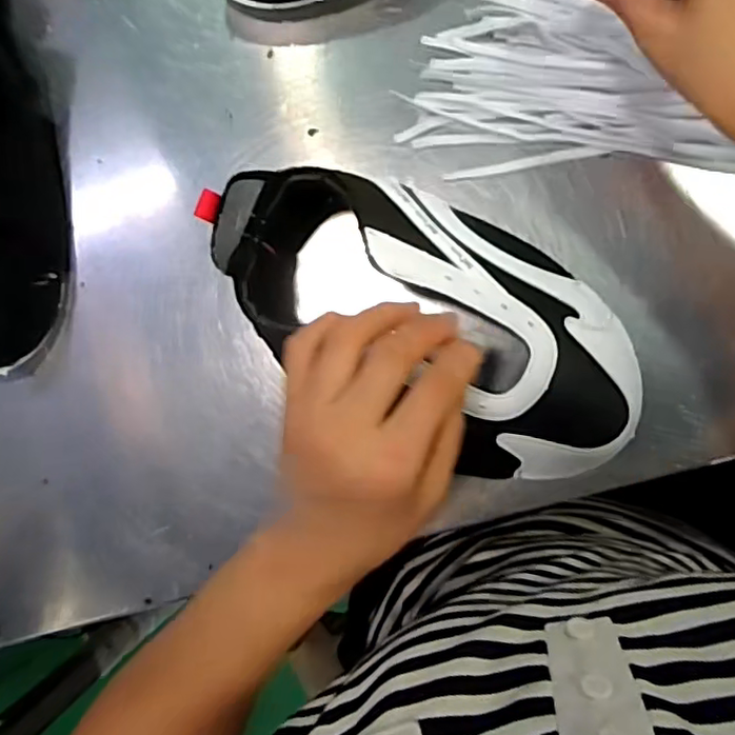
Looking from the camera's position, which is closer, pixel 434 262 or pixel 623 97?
pixel 434 262

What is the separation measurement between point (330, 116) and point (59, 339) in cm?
24.4

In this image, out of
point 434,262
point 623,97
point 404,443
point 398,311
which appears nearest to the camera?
point 404,443

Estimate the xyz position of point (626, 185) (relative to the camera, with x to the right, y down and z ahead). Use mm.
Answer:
(161, -113, 402)

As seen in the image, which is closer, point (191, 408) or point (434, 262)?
point (434, 262)

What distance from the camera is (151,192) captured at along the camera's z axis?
439mm

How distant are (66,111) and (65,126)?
11mm

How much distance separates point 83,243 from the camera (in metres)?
0.447

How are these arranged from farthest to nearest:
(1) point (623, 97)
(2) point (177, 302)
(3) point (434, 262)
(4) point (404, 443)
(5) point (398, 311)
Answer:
(2) point (177, 302), (1) point (623, 97), (3) point (434, 262), (5) point (398, 311), (4) point (404, 443)

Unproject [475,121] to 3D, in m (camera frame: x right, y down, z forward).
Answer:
(0.068, -0.155, 0.406)

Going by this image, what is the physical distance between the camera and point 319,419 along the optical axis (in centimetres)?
28.5

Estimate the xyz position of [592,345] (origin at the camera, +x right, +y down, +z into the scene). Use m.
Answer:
(0.133, -0.013, 0.383)

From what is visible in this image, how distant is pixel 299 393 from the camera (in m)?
0.293

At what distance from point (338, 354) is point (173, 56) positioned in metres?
0.284

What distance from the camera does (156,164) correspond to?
1.444ft

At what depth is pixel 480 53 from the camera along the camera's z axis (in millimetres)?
403

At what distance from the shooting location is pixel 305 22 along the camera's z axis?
1.379 ft

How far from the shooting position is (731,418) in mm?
401

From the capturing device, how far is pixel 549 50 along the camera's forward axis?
0.395 metres

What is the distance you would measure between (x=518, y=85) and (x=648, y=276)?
0.144 meters

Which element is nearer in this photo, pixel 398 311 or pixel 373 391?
pixel 373 391

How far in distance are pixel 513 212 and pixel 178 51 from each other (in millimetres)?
251
